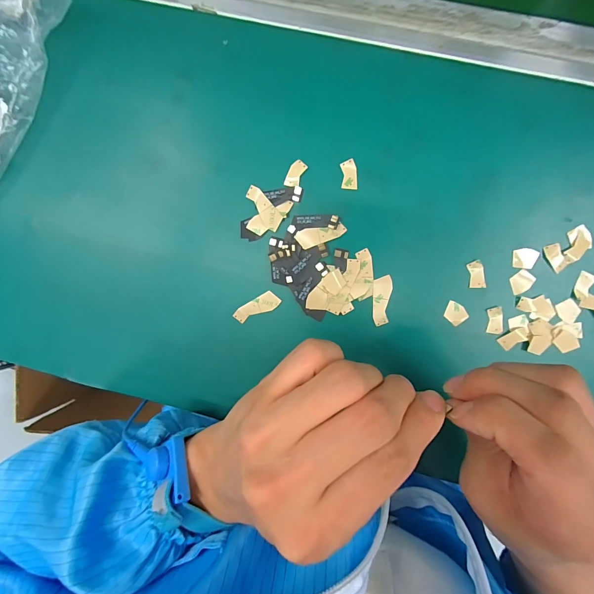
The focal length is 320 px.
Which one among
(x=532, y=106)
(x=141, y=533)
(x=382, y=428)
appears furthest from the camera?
(x=532, y=106)

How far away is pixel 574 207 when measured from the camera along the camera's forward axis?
0.230 meters

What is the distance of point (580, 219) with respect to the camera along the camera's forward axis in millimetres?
230

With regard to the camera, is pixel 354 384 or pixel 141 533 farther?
pixel 141 533

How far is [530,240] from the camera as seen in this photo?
0.764 feet

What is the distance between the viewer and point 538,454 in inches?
4.53

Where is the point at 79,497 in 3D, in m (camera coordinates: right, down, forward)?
(-0.115, 0.106, 0.171)

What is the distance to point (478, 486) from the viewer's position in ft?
0.520

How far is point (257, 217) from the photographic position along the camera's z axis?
0.805 ft

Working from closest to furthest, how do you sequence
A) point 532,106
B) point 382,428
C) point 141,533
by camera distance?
point 382,428 < point 141,533 < point 532,106

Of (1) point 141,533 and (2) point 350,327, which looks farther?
(2) point 350,327

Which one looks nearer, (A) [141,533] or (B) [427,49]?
(A) [141,533]

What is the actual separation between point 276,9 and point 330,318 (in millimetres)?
230

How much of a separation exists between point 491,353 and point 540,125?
165mm

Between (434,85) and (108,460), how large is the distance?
32.2cm

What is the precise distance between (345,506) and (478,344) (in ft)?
0.577

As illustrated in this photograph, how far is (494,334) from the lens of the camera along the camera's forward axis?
9.44 inches

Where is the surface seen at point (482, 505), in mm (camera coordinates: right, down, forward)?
(90, 101, 157)

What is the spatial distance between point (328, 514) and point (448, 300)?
17.8 cm

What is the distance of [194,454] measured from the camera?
0.174 meters

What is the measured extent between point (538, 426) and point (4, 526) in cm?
27.0

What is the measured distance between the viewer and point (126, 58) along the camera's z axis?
0.260 metres

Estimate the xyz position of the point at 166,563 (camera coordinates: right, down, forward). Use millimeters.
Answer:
(-68, 140, 170)
